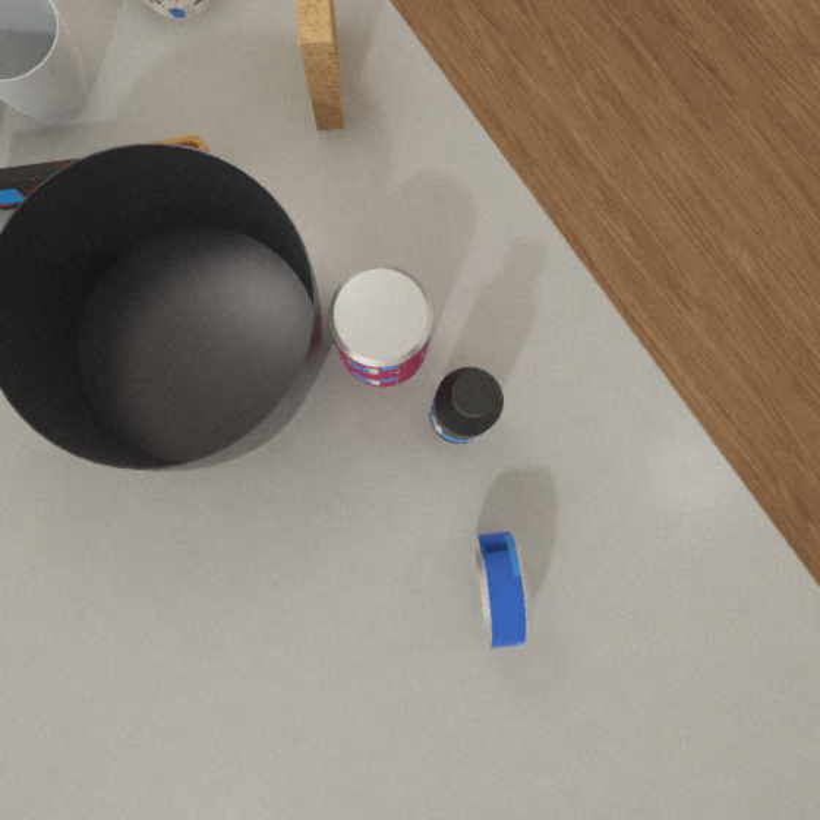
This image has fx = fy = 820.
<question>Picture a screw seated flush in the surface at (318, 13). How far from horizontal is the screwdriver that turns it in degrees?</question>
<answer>90</answer>
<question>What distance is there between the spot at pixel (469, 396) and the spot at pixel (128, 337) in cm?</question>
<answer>30.7</answer>
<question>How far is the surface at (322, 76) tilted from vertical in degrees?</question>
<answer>0</answer>
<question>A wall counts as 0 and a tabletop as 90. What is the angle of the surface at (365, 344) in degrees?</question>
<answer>90</answer>
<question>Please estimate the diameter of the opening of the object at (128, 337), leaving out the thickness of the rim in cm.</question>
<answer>21.8</answer>
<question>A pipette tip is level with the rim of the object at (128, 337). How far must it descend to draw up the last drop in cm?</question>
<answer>14.0</answer>
